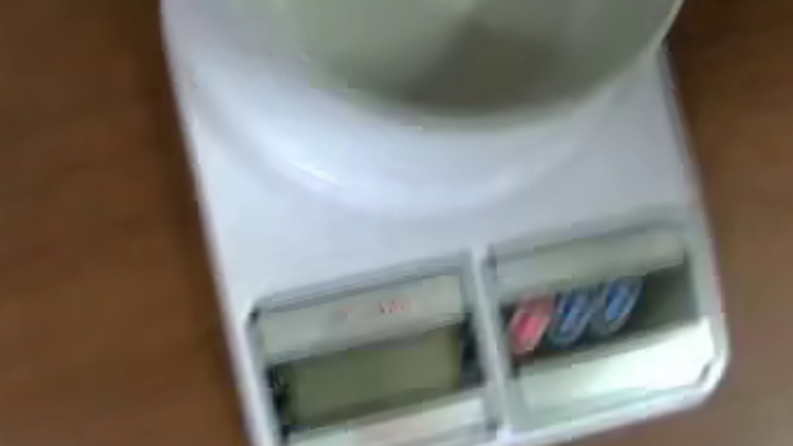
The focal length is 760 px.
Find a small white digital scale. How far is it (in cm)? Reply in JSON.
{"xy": [472, 304], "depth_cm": 23.6}
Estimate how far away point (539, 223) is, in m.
0.238
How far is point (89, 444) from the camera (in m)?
0.238
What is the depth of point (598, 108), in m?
0.229
